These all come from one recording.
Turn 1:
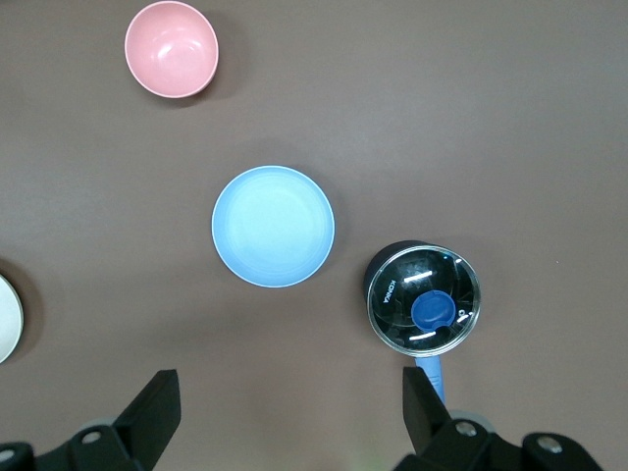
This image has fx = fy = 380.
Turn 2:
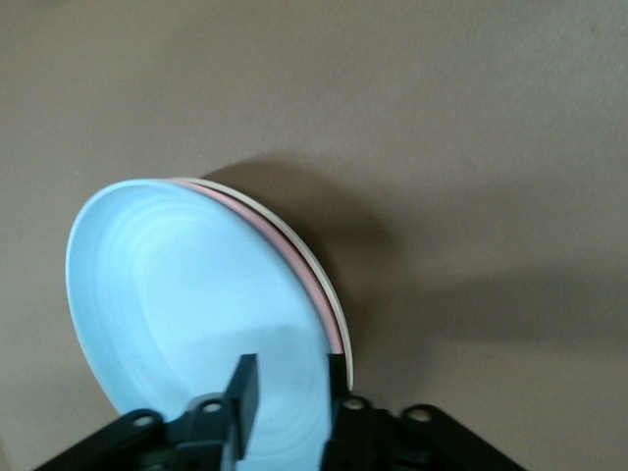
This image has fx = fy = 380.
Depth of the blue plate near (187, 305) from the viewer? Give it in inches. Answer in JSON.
{"result_in": 8.9}
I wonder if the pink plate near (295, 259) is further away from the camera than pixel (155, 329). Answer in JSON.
{"result": false}
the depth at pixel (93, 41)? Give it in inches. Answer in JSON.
{"result_in": 9.8}
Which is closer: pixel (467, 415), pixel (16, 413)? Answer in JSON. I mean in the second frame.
{"result": "pixel (467, 415)"}
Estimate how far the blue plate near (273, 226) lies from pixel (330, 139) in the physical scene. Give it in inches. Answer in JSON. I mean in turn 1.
{"result_in": 6.7}
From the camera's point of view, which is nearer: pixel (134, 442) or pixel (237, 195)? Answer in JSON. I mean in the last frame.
{"result": "pixel (134, 442)"}
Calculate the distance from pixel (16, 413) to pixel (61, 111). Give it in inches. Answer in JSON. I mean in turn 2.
{"result_in": 13.8}
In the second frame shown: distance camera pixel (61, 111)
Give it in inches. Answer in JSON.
{"result_in": 10.9}
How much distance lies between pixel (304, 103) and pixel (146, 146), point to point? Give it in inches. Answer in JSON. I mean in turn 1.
{"result_in": 10.6}
